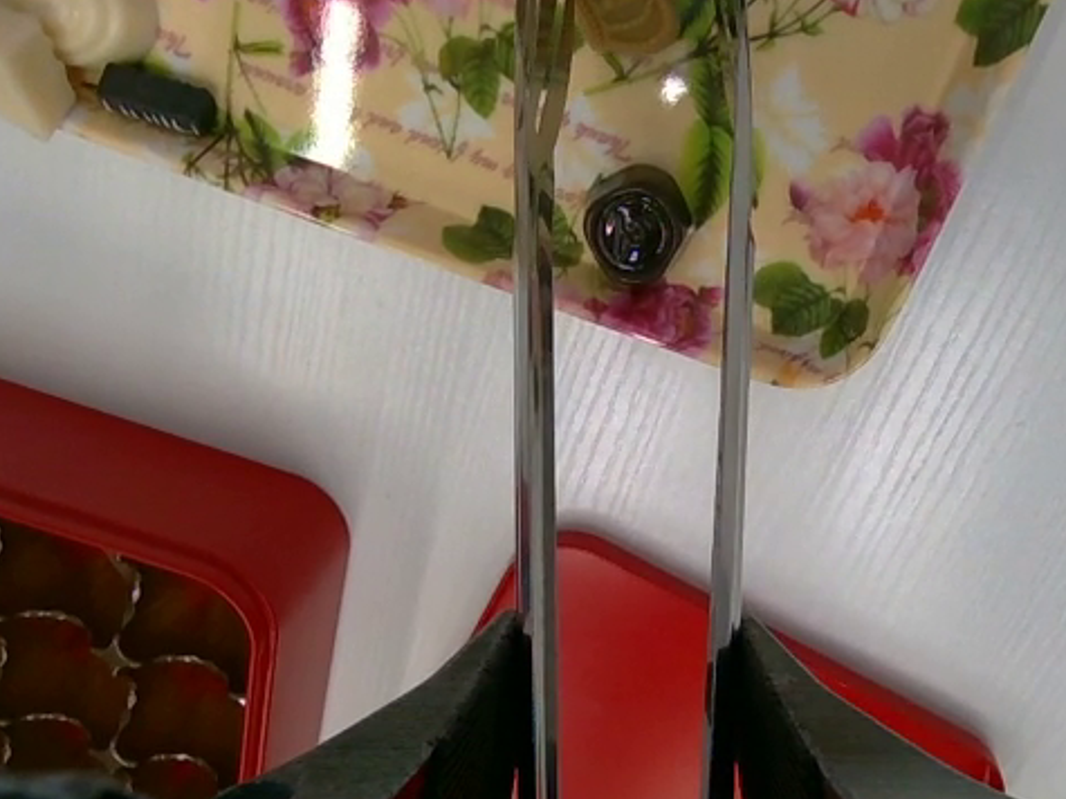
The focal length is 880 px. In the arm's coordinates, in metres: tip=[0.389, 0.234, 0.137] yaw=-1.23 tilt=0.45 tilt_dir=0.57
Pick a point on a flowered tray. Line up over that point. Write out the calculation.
Flowered tray: pixel (865, 209)
Going straight down, the gripper lands at: (679, 415)
Error right in the image ≈ 0.046 m
Error up in the image ≈ 0.058 m
Image right, in the arm's axes = (cos(yaw), sin(yaw)) = (cos(-1.23), sin(-1.23)) = (0.334, -0.942)
Image up, in the arm's axes = (-sin(yaw), cos(yaw)) = (0.942, 0.334)
Move = error right × image right + error up × image up = 0.046 × (0.334, -0.942) + 0.058 × (0.942, 0.334) = (0.070, -0.024) m
Goal = tip + move = (0.389, 0.234) + (0.070, -0.024) = (0.459, 0.210) m
Distance to move = √(0.070² + (-0.024)²) = 0.074 m
Already lined up (within 0.02 m)? 0.074 ≥ 0.02, so no
